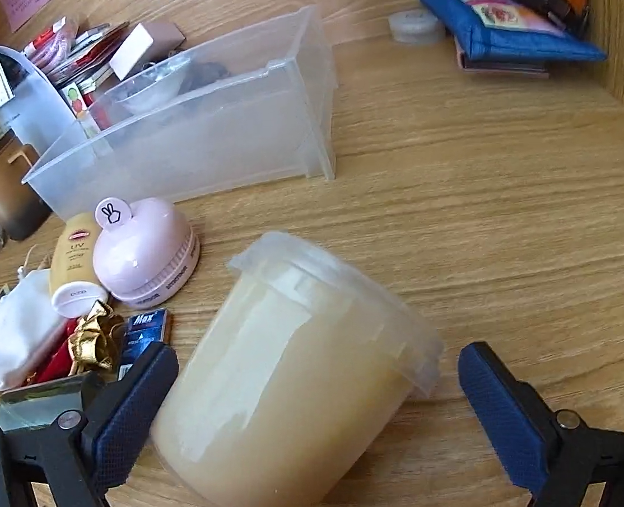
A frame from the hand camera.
The range from the camera to the spot at pixel (344, 461) is 7.9 centimeters.
The 3D distance between the spot at pixel (69, 335) and the spot at pixel (344, 461) comes to 17.2 centimeters.
The spot at pixel (228, 185) is at a depth of 22.1 centimeters.
The distance from the camera to the spot at pixel (121, 305) is 18.6 centimeters.
